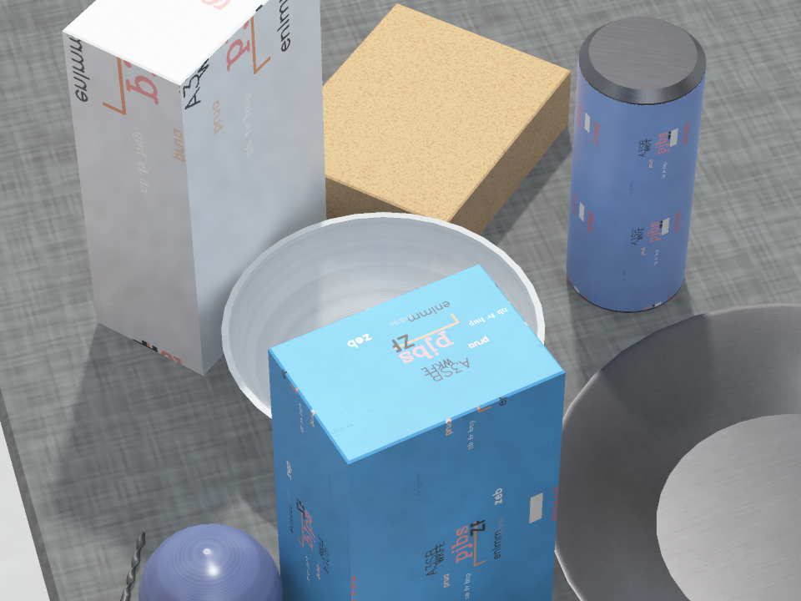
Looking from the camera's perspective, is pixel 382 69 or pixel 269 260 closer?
pixel 269 260

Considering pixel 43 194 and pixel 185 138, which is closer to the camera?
pixel 185 138

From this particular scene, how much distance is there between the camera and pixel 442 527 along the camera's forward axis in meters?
1.038

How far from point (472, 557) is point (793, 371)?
21.4 cm

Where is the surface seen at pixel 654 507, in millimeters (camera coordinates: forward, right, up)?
(1165, 105, -86)

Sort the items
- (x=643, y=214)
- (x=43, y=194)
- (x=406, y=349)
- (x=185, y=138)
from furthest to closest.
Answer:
(x=43, y=194)
(x=643, y=214)
(x=185, y=138)
(x=406, y=349)

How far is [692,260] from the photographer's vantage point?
126.7cm

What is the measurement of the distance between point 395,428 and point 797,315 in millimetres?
284

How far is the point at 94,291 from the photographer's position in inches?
48.29

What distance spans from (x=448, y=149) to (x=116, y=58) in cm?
20.9

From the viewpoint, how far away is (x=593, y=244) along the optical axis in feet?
3.992

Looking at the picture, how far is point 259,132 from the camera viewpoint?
3.839ft

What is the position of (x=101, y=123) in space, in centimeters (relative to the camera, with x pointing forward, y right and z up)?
(114.2, -12.2, 7.2)

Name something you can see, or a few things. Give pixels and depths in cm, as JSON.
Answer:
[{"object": "box", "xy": [192, 155], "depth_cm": 112.7}]

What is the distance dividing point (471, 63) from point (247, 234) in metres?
0.166

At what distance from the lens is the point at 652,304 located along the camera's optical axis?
1.239 metres

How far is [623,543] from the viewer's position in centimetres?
114.5

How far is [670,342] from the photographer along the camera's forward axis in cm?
120.4
